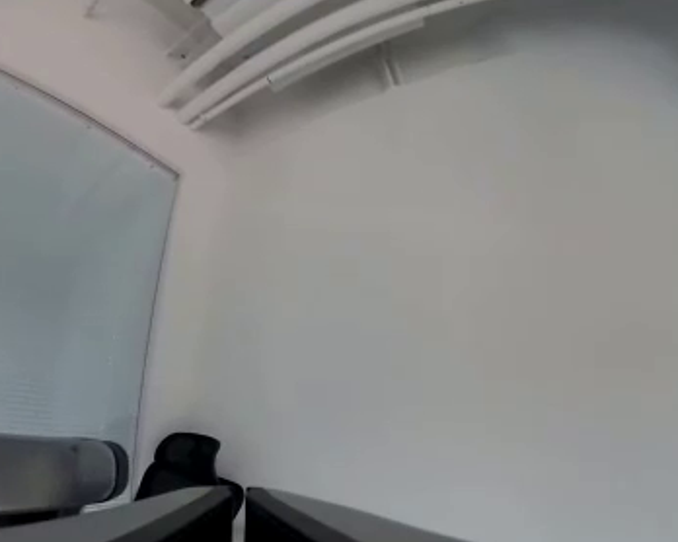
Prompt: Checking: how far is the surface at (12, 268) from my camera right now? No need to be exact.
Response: 65 cm

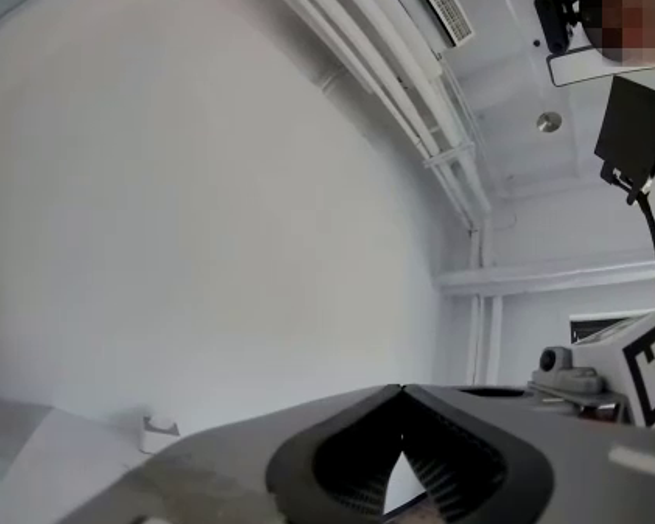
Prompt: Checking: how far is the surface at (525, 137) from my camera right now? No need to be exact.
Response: 153 cm

